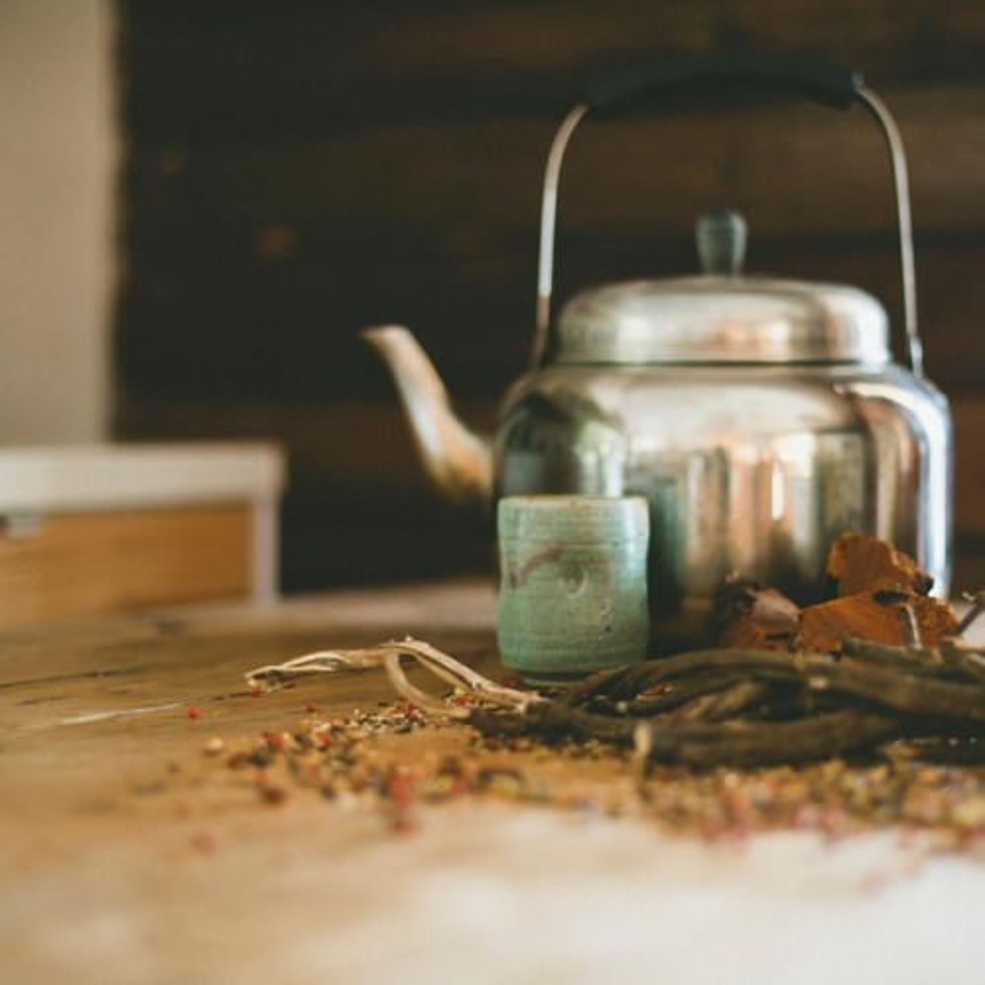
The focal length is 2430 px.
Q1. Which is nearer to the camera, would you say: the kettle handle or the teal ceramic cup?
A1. the teal ceramic cup

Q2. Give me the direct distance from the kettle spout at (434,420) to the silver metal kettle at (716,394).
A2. 0.174 m

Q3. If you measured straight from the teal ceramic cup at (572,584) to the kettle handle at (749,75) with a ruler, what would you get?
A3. 0.319 m

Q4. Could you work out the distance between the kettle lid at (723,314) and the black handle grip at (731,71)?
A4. 0.145 m

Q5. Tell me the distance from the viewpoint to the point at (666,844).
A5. 0.814 m

